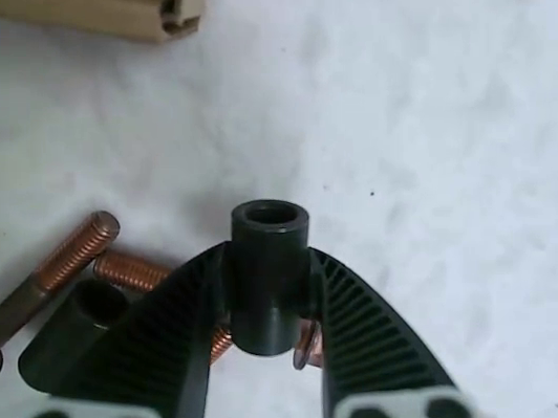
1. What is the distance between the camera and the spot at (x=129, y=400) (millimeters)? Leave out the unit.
81
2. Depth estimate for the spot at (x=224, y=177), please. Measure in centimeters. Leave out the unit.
13.2
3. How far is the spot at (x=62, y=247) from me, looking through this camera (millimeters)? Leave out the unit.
135
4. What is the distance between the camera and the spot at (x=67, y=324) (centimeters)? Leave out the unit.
13.5
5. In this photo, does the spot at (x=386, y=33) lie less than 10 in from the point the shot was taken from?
yes
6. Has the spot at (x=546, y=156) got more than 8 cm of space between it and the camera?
yes
